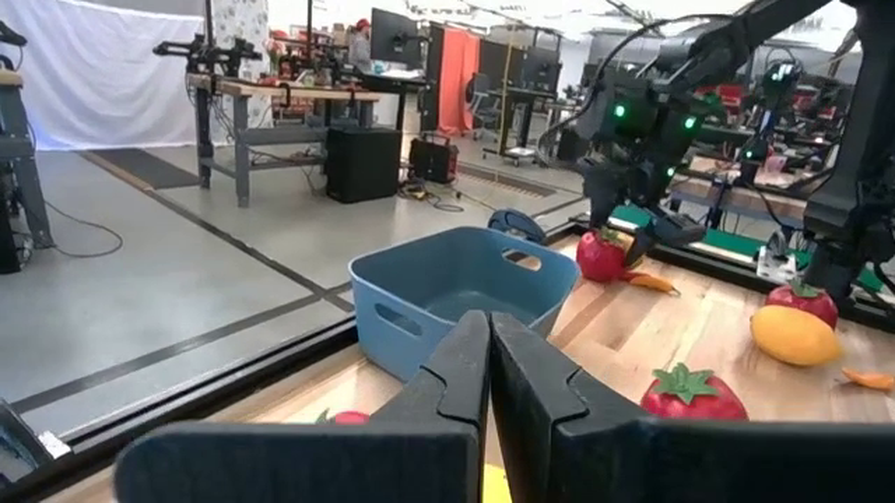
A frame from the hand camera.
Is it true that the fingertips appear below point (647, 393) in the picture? No.
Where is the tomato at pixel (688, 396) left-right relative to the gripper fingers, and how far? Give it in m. Right: 0.147m.
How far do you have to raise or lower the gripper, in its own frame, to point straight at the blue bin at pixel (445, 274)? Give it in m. Down: 0.133m.
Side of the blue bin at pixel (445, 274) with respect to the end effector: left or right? Left.
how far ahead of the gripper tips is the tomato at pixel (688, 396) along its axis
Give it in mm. 152mm.
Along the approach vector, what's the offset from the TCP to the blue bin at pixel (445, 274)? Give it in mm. 360mm.
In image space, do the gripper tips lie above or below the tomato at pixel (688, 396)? Above.
